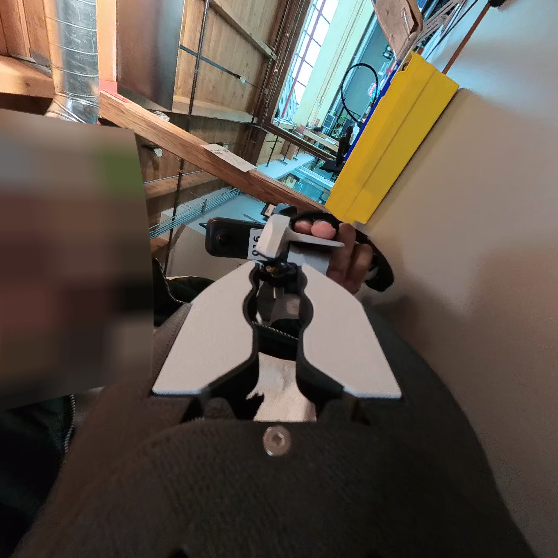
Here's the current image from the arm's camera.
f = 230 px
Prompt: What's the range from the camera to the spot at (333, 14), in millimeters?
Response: 4903 mm

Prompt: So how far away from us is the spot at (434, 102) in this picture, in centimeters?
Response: 40.0 cm

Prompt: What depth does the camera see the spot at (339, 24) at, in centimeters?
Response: 494.4 cm

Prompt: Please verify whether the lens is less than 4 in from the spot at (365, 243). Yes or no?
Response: no

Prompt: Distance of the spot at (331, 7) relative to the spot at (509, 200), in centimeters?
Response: 731.8 cm

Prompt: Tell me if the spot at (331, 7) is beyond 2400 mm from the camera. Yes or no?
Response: yes

